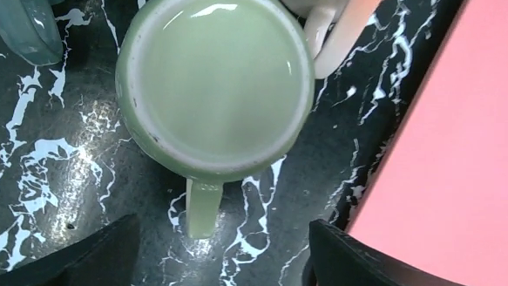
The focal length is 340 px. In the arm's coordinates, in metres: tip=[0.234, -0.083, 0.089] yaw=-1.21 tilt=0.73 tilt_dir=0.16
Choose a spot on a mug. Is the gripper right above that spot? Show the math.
Mug: at (214, 71)
Going straight down, the gripper lands at: (219, 214)
Error right in the image ≈ -0.006 m
Error up in the image ≈ 0.063 m
Image right, in the arm's axes = (cos(yaw), sin(yaw)) = (cos(-1.21), sin(-1.21)) = (0.353, -0.936)
Image up, in the arm's axes = (-sin(yaw), cos(yaw)) = (0.936, 0.353)
Move = error right × image right + error up × image up = -0.006 × (0.353, -0.936) + 0.063 × (0.936, 0.353) = (0.057, 0.028) m
New position = tip + move = (0.234, -0.083) + (0.057, 0.028) = (0.291, -0.055) m
Length of the move = √(0.057² + 0.028²) = 0.064 m
Lined up (within 0.02 m)? 0.064 ≥ 0.02, so no
